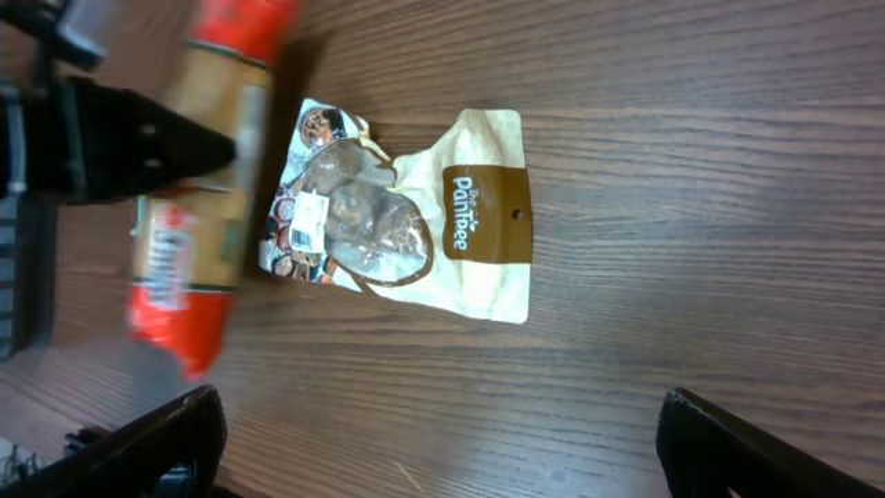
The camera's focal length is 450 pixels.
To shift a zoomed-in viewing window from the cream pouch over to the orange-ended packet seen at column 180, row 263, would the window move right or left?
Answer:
Left.
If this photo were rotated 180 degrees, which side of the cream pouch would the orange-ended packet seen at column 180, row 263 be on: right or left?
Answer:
Right.
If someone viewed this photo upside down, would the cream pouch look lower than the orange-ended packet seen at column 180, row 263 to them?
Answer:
Yes.
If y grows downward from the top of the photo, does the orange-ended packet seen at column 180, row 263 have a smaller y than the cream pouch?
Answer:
No.
